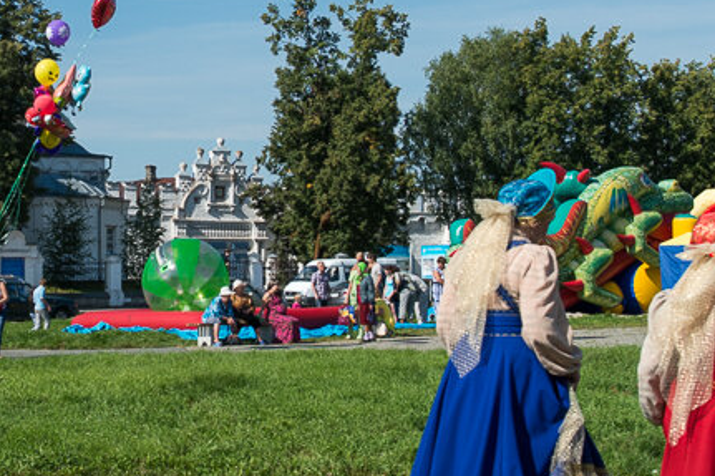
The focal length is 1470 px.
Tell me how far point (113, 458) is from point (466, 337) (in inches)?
191

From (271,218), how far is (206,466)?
161ft

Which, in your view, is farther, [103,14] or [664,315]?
[103,14]

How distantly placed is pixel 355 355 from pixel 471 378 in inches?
565

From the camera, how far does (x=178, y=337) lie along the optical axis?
3037 centimetres

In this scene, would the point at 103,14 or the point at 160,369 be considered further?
the point at 103,14

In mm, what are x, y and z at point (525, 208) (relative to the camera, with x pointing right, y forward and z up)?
(730, 6582, 134)

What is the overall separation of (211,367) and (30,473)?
22.1 feet

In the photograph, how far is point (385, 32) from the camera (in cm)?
5727

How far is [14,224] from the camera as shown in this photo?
4760 cm

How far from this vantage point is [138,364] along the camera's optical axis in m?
18.8

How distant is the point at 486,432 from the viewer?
6173 mm

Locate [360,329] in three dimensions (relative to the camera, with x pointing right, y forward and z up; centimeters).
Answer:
(5, 3009, -184)

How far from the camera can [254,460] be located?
10.5 meters

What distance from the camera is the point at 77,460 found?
1057 cm

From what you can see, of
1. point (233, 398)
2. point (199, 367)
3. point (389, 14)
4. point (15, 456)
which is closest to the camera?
point (15, 456)

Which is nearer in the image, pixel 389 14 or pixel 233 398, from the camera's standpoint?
pixel 233 398

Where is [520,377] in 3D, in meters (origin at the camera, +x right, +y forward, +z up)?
(0.67, 6.27, -0.58)

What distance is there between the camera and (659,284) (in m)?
32.1

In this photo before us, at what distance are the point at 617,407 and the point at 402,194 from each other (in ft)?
144

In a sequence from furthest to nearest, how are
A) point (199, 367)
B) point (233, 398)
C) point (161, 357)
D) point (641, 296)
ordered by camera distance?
point (641, 296), point (161, 357), point (199, 367), point (233, 398)

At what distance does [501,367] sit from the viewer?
629cm

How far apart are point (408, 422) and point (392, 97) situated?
1748 inches
